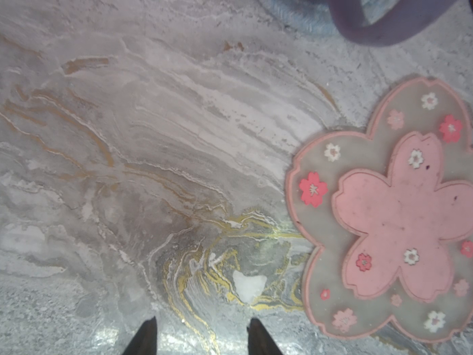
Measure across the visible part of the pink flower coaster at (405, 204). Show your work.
True size ≈ 15.0 cm
Edge pixels: (340, 131), (464, 326)
Size in the image = √((464 - 340)² + (326 - 131)²) = 231 px
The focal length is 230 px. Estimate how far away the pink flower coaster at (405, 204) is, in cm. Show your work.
Distance = focal length · true size / size in the image = 230 · 15.0 / 231 = 14.9 cm
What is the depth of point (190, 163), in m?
0.129
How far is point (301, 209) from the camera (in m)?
0.136
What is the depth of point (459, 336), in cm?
15.5
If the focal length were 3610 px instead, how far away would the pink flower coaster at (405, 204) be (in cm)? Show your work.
Distance = focal length · true size / size in the image = 3610 · 15.0 / 231 = 234.4 cm
